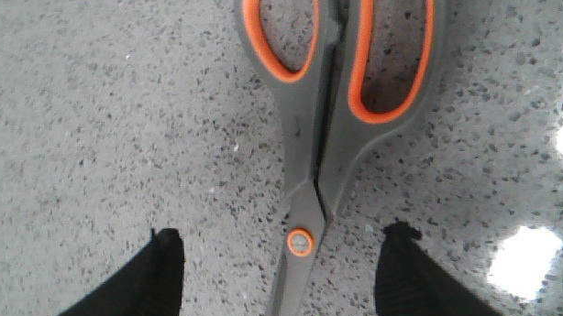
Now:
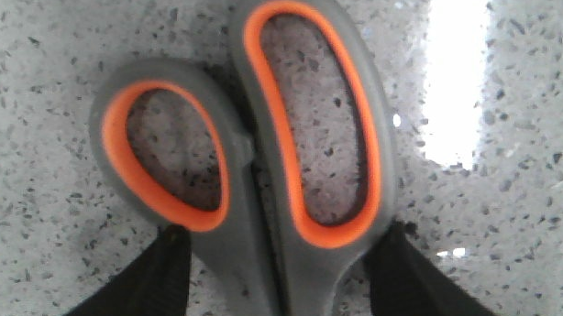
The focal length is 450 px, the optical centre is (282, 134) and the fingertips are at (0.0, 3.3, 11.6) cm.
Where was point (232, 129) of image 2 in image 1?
[329, 14]
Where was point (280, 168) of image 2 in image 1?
[352, 53]
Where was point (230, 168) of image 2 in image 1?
[318, 42]
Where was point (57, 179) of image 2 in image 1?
[199, 18]
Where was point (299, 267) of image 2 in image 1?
[339, 129]
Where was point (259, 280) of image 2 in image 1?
[311, 129]
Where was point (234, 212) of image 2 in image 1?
[309, 75]
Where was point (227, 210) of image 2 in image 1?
[305, 72]
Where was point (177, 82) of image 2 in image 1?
out of view
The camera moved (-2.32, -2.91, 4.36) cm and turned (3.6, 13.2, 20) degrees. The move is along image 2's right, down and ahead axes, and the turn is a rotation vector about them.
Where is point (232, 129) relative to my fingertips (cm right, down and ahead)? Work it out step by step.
Match in image 1: (329, 14)
Lens distortion: small
Without the rotation = (329, 14) rotated by (-3.6, -13.2, -20) degrees = (188, 51)
Parallax in y = 51 - 129 = -78 px
Pixels from centre = 51 - 134 = -83 px
Depth = (focal length * move down - pixels from centre * move ahead) / parallax = (450 * (-2.91) - (-83) * 4.36) / (-78) = (-1309.5 - (-361.88)) / (-78) = -947.62 / (-78) = 12.1 cm
Right of the camera = (x - centre x) * depth / focal length = (232 - 282) * 12.1 / 450 = -1.3 cm
Down from the camera = (y - centre y) * depth / focal length = (129 - 134) * 12.1 / 450 = -0.1 cm
From the fingertips = (right, down, depth) - fingertips = (-1.3, -0.1, 12.1) - (0.0, 3.3, 11.6) = (-1.3, -3.4, 0.5) cm
Between the fingers? no
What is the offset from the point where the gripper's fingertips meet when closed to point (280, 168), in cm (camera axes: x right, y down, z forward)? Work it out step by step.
Match in image 1: (352, 53)
Lens distortion: small
Without the rotation = (352, 53) rotated by (-3.6, -13.2, -20) degrees = (223, 81)
Parallax in y = 81 - 168 = -87 px
Pixels from centre = 81 - 134 = -53 px
Depth = (focal length * move down - pixels from centre * move ahead) / parallax = (450 * (-2.91) - (-53) * 4.36) / (-87) = (-1309.5 - (-231.08)) / (-87) = -1078.42 / (-87) = 12.4 cm
Right of the camera = (x - centre x) * depth / focal length = (280 - 282) * 12.4 / 450 = -0.1 cm
Down from the camera = (y - centre y) * depth / focal length = (168 - 134) * 12.4 / 450 = 0.9 cm
From the fingertips = (right, down, depth) - fingertips = (-0.1, 0.9, 12.4) - (0.0, 3.3, 11.6) = (-0.1, -2.4, 0.8) cm
Between the fingers? no
